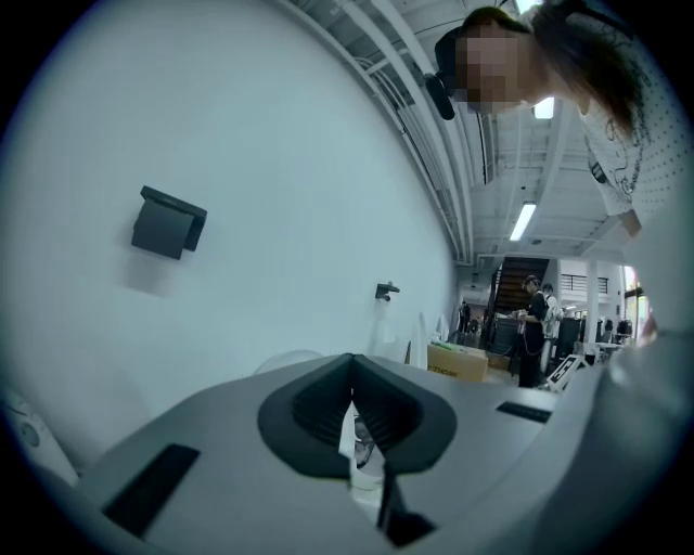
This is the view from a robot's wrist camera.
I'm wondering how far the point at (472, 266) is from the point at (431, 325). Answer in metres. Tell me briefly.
About 3.38 m.

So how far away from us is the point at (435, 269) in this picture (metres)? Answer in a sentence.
It's roughly 2.24 m from the lens.

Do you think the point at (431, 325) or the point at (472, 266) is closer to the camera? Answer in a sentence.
The point at (431, 325) is closer to the camera.

